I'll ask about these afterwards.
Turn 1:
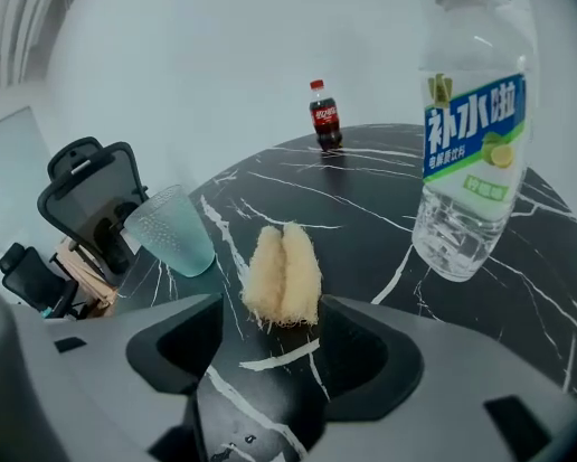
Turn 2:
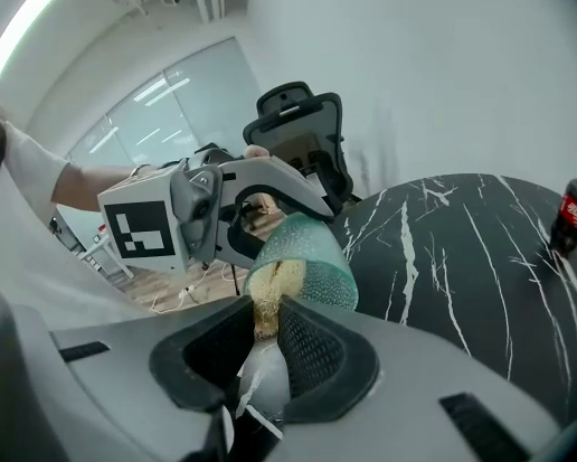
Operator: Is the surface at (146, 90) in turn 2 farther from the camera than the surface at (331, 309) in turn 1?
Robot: yes
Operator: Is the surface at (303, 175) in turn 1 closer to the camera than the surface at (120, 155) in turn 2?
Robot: yes
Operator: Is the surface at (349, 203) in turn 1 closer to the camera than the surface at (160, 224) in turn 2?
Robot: no
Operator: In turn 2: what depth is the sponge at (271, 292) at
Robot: 4.3 inches
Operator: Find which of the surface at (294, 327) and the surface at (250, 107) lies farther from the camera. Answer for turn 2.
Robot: the surface at (250, 107)
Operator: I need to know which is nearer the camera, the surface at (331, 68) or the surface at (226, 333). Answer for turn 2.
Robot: the surface at (226, 333)
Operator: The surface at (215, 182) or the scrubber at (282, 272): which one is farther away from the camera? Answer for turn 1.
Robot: the surface at (215, 182)
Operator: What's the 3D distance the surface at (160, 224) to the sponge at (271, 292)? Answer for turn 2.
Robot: 3.8 inches
